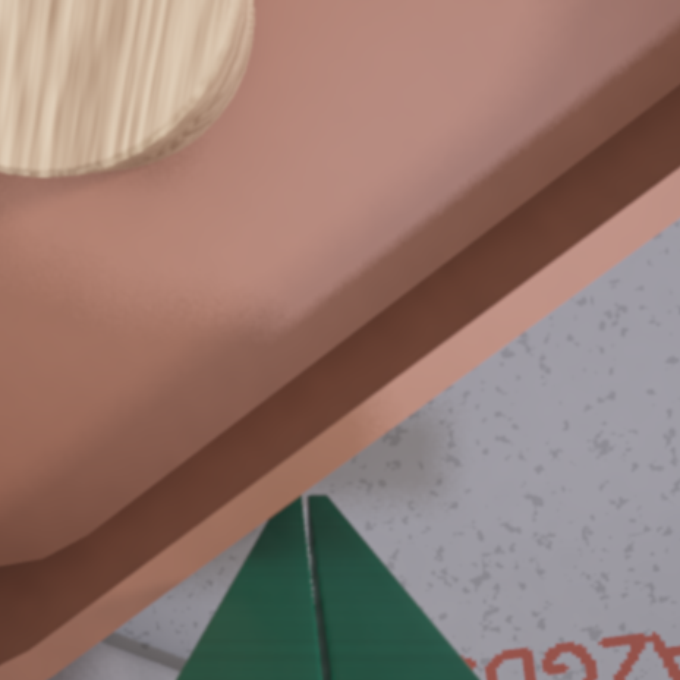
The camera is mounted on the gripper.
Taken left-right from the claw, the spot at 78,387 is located 1.6 in left.
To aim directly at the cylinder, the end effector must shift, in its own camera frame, up.
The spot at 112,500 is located 1.4 in from the end effector's fingertips.
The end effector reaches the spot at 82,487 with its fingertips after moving 1.6 in left, 0.0 in up and 0.2 in forward.
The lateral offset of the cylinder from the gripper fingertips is 1.3 in left.
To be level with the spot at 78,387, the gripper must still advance 0.2 in.
